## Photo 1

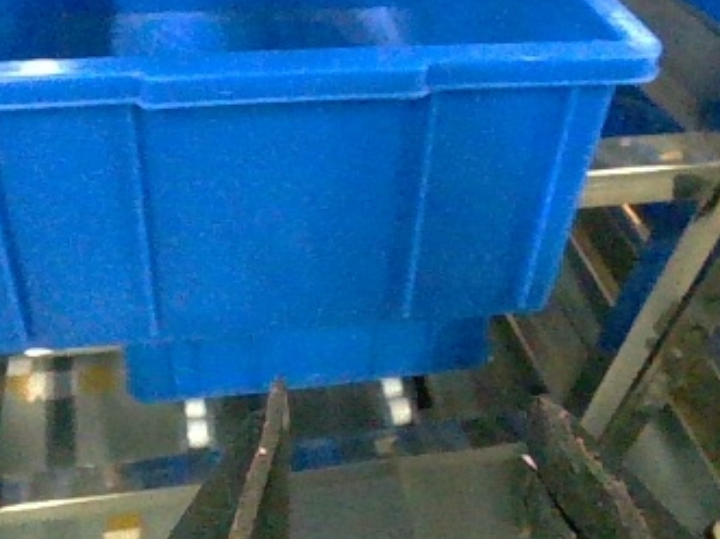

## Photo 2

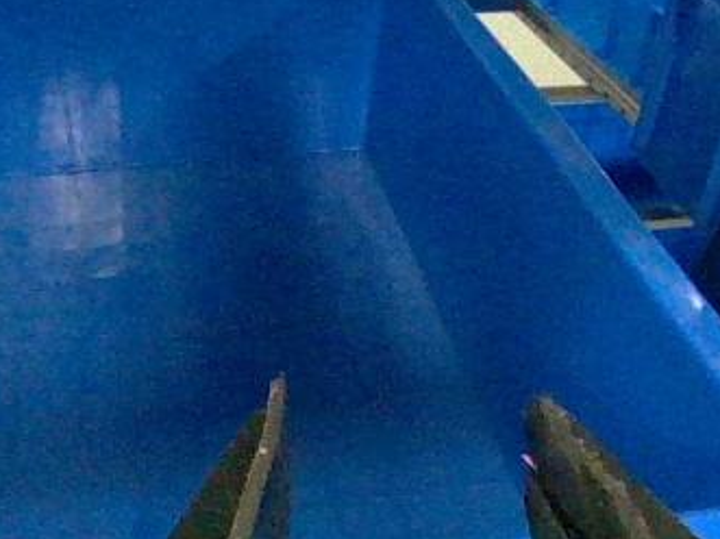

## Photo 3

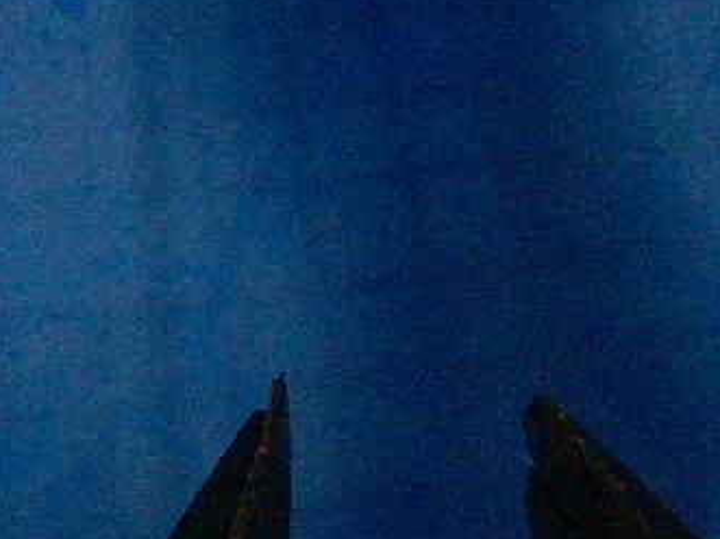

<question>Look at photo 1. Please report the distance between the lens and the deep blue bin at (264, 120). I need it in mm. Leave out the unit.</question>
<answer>381</answer>
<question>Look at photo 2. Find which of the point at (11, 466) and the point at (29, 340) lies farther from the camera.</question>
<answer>point at (29, 340)</answer>
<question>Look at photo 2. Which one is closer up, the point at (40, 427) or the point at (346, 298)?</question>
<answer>point at (40, 427)</answer>
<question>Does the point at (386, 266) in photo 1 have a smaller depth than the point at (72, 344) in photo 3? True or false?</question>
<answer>false</answer>
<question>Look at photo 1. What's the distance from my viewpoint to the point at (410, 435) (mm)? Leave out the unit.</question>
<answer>953</answer>
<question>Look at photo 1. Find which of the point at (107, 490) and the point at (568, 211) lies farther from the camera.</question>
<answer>point at (107, 490)</answer>
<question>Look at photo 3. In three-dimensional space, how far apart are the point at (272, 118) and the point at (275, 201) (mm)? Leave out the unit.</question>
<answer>29</answer>
